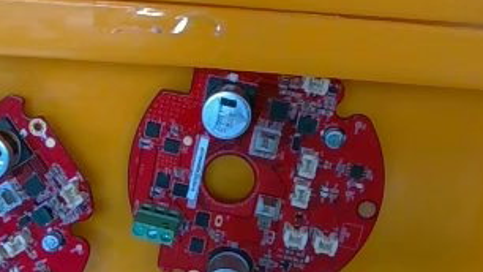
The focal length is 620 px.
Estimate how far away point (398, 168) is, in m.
0.231
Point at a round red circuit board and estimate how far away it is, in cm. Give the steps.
Location: (316, 188)
Endpoints: (128, 178), (381, 199)
Apparent span = √((381 − 128)² + (199 − 178)²) = 254 px
True span ≈ 9.1 cm
Distance from the camera = focal length × true span ÷ apparent span = 620 × 9.1 ÷ 254 = 22.2 cm
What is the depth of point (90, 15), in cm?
14.8
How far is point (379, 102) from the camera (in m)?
0.222
